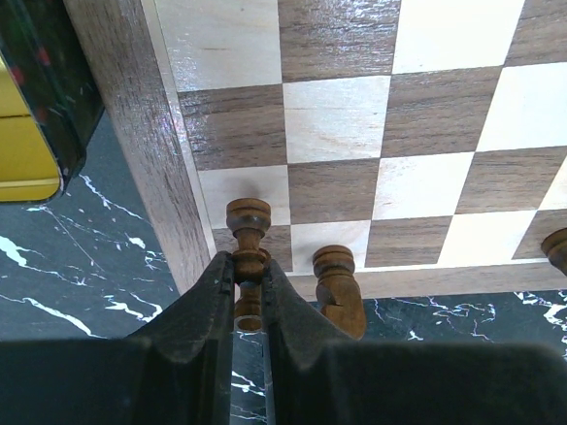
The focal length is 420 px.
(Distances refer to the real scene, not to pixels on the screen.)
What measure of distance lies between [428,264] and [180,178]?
110 mm

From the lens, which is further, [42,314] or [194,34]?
[42,314]

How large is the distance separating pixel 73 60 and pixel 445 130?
4.33 inches

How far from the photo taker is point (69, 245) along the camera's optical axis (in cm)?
20.3

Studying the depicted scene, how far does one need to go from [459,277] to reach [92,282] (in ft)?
0.613

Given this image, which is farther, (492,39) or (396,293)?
(396,293)

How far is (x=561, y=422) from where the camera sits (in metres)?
0.031

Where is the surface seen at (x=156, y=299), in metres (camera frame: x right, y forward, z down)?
(-0.074, 0.238, 0.050)

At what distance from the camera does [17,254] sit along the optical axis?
0.206m

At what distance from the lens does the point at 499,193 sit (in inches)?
6.08

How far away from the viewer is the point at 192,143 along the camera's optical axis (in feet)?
0.436

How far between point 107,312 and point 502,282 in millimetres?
213

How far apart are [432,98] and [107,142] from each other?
0.118 metres

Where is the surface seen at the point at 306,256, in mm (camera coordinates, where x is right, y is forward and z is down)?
(9, 176, 18)

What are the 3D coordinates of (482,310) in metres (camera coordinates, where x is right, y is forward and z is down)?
(0.118, 0.258, 0.059)

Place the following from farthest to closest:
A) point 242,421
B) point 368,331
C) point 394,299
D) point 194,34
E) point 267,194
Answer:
point 242,421, point 368,331, point 394,299, point 267,194, point 194,34

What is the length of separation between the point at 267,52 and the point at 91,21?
46 millimetres

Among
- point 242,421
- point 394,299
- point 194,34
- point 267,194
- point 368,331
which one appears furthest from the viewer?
point 242,421

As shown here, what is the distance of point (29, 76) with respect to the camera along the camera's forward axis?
0.088 metres

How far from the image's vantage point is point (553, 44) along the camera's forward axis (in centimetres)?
11.6

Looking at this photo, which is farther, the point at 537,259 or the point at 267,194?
the point at 537,259

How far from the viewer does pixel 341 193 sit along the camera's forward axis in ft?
0.496

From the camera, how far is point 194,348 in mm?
67
